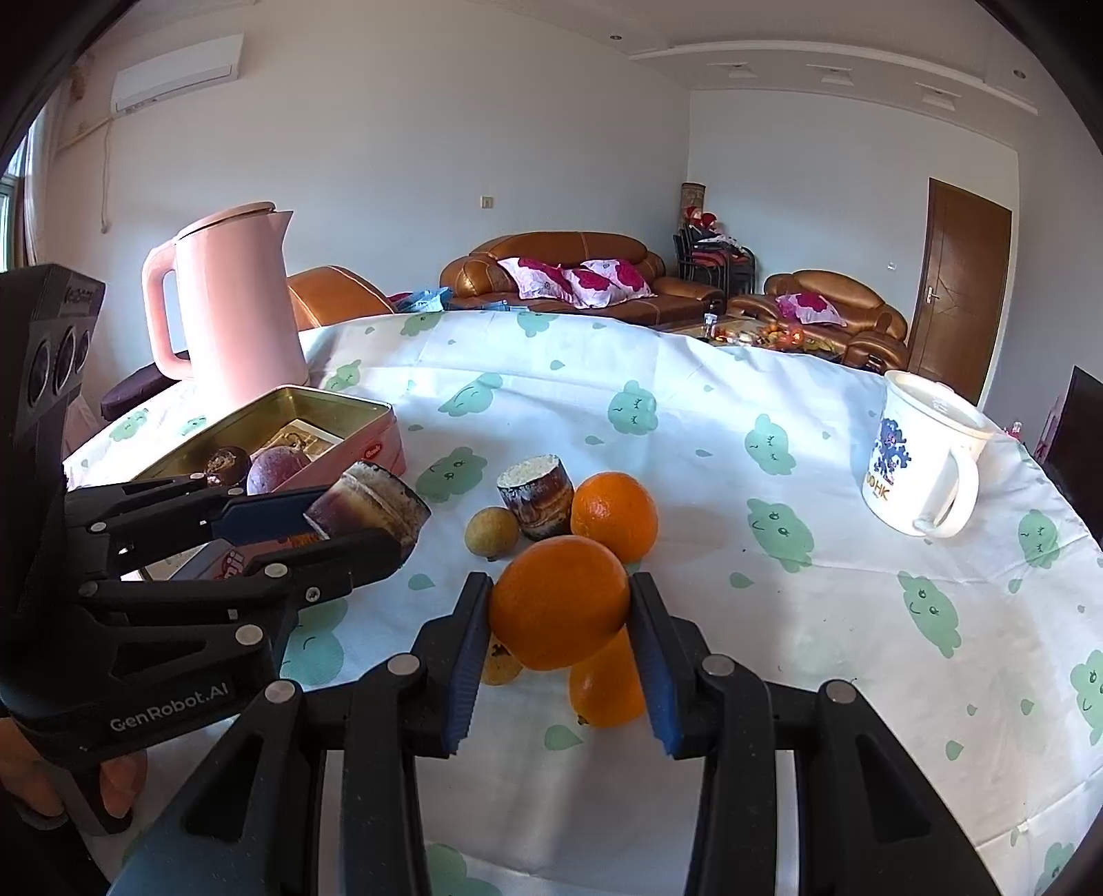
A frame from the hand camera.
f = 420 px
If a wiper moved leftward across the whole photo, which would it pass later, the orange @ 560,598 or the white mug?
the orange
For a person standing where the camera is and facing the same way, which hand, left or right, is nearer to the white mug?
right
Subtracting the camera distance of the orange @ 560,598 from that of the white mug, is the result positive or negative?
positive
Consider two claims. First: the white mug is farther from the lens than the orange @ 560,598. Second: the orange @ 560,598 is farther from the lens than the white mug. Which one is wrong, the first claim or the second claim?
the second claim
